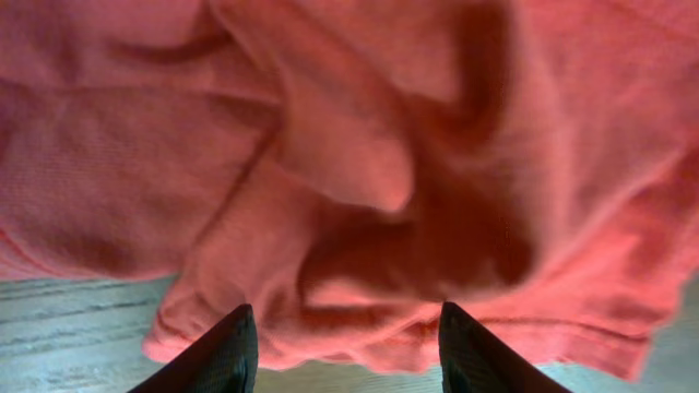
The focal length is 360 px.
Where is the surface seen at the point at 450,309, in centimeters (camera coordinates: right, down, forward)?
(2.4, 2.7, 8.6)

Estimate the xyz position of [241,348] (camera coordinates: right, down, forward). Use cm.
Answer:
(-2.5, 3.5, 8.1)

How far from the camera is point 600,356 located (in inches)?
6.29

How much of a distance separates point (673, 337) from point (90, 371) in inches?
9.60

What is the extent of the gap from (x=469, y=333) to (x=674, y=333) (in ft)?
0.52

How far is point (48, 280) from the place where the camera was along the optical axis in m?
0.11

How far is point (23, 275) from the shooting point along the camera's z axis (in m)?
0.10

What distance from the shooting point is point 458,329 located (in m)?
0.08

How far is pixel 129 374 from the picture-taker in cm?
12.0

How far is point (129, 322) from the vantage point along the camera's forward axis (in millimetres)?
115

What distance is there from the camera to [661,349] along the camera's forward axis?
0.544 feet

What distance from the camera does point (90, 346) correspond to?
115mm

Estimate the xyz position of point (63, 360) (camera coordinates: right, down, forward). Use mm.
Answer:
(-94, 53, 115)

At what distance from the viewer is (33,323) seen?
0.11 m
